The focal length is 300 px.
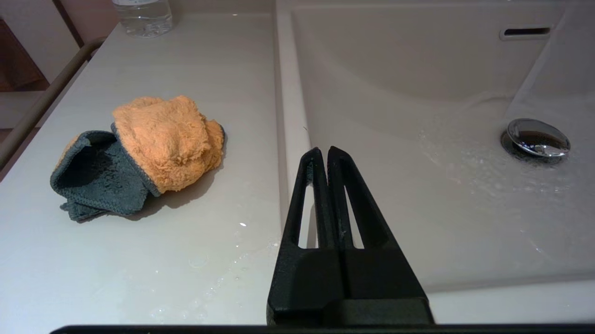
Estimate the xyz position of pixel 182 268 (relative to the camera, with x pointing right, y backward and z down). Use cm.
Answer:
(-7.5, -19.3, 6.2)

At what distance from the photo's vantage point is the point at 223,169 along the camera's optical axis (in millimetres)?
250

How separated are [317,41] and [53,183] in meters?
0.30

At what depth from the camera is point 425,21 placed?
361 mm

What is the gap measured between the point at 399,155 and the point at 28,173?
34.0cm

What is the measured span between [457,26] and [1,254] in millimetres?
484

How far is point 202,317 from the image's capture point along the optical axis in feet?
0.57

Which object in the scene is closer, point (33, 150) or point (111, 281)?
point (111, 281)

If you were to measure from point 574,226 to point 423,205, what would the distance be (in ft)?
0.45

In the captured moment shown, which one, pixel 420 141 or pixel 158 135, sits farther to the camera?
pixel 420 141

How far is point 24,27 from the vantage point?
0.44m

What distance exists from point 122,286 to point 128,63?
27.9cm

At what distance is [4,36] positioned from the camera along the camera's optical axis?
1.459ft

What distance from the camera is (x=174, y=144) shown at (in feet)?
0.66

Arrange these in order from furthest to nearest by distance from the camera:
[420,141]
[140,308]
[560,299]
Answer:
[420,141]
[140,308]
[560,299]

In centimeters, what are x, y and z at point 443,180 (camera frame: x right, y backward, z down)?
(14.9, -30.7, 0.9)

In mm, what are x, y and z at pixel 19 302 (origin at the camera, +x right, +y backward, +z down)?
(-164, -177, 77)

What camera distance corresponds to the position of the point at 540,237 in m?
0.27

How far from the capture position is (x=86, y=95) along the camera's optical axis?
0.31m

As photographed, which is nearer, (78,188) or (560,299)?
(560,299)

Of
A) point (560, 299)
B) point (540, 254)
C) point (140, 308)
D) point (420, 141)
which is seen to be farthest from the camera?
point (420, 141)

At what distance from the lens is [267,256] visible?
0.20m

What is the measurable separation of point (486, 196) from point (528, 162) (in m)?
0.09
